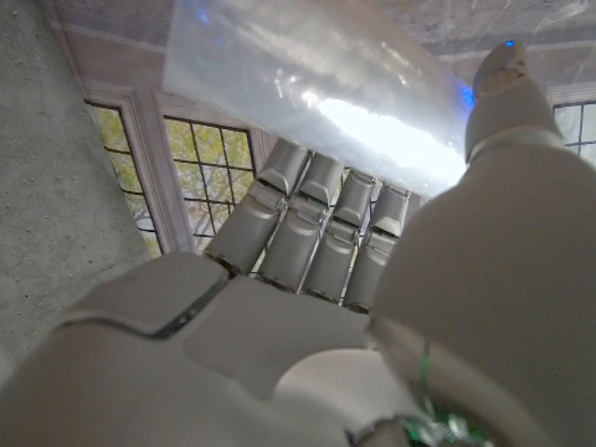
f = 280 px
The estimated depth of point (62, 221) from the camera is 635 millimetres.
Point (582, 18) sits 441 millimetres from the camera.
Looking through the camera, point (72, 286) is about 636 millimetres away.
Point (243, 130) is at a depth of 554 millimetres.
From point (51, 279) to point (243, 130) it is 457 millimetres.
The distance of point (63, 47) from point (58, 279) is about 404 millimetres.
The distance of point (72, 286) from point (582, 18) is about 1091 millimetres.
